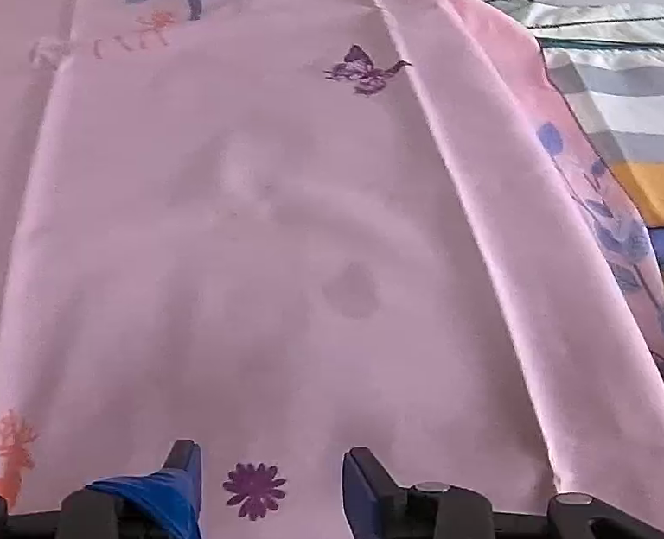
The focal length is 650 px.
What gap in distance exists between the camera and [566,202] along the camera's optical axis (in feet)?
1.096

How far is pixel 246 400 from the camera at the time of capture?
268mm

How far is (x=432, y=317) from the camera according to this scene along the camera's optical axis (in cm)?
28.9

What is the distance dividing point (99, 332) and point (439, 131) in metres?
0.217

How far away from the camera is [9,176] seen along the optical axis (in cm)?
36.3

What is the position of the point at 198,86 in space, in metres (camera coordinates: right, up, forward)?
(-0.085, 0.120, 0.403)

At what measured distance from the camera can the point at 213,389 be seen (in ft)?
0.890

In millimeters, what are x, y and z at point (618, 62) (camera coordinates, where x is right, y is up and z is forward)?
(288, 207, 576)

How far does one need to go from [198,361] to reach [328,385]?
0.059 metres

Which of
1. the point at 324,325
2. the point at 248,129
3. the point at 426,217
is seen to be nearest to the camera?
the point at 324,325

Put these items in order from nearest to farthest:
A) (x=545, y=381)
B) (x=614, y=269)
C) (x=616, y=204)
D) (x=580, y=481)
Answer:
(x=580, y=481)
(x=545, y=381)
(x=614, y=269)
(x=616, y=204)

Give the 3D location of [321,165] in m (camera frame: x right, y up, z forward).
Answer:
(-0.006, 0.057, 0.353)

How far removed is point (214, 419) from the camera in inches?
10.34

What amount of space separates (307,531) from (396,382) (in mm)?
74

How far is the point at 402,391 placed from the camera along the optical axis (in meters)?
0.267

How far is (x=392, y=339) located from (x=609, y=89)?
0.403 metres

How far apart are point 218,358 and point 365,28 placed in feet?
0.891

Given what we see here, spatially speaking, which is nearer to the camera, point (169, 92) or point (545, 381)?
point (545, 381)

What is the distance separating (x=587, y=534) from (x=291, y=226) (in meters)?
0.256

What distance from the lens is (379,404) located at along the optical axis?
0.865ft

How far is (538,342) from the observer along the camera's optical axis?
0.278m

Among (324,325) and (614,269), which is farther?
(614,269)

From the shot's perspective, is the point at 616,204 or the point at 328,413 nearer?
the point at 328,413
